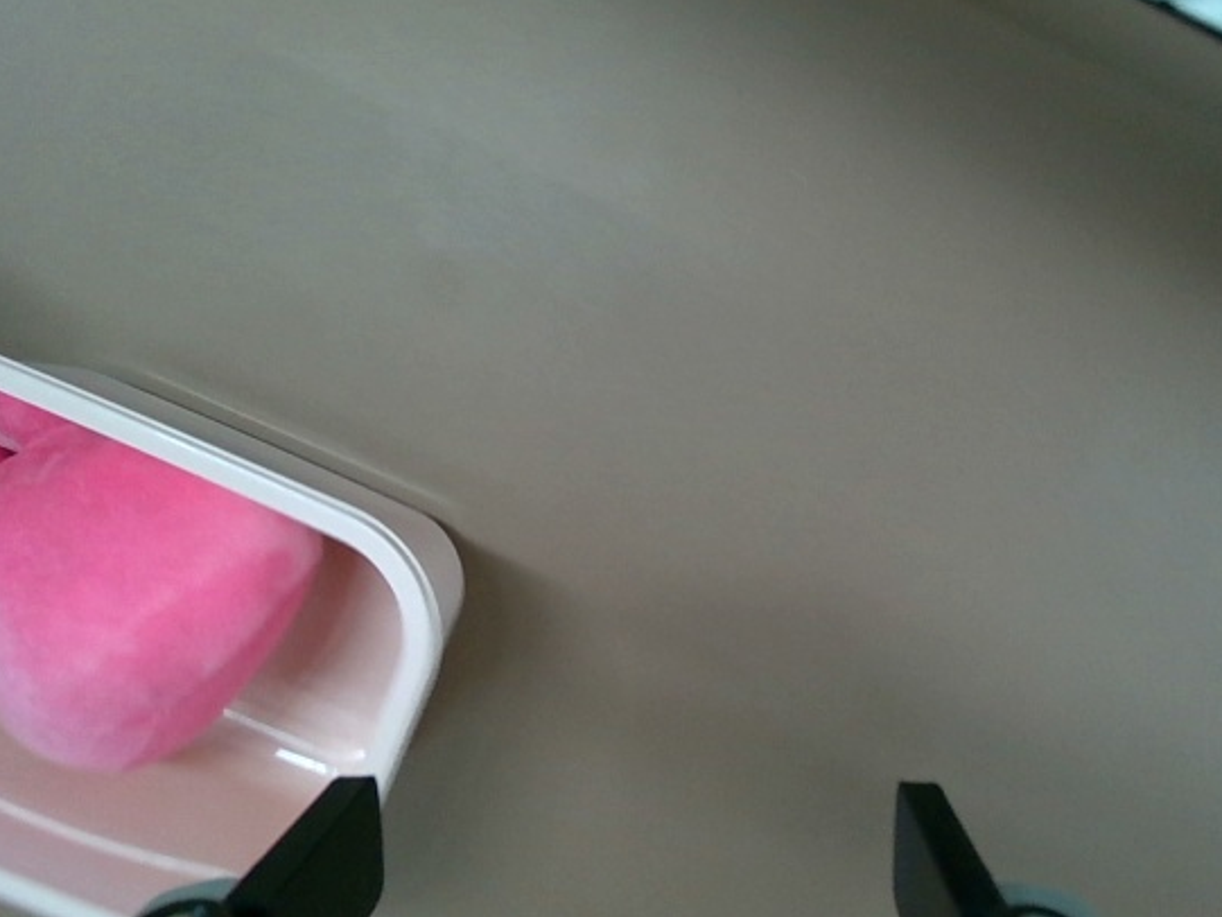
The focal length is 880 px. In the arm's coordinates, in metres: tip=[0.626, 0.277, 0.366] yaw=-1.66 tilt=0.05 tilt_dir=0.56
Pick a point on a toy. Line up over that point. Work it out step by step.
Toy: pixel (141, 586)
Where the gripper would land: (702, 541)
Gap right in the picture ≈ -0.269 m
Gap up in the picture ≈ -0.003 m
Picture right, in the arm's axes = (cos(yaw), sin(yaw)) = (cos(-1.66), sin(-1.66)) = (-0.089, -0.996)
Picture up, in the arm's axes = (-sin(yaw), cos(yaw)) = (0.996, -0.089)
Move = gap right × picture right + gap up × picture up = -0.269 × (-0.089, -0.996) + (-0.003) × (0.996, -0.089) = (0.021, 0.268) m
Target = tip + move = (0.626, 0.277) + (0.021, 0.268) = (0.647, 0.545) m
Distance to move = √(0.021² + 0.268²) = 0.269 m
Lined up to begin with (within 0.02 m)? 0.269 ≥ 0.02, so no
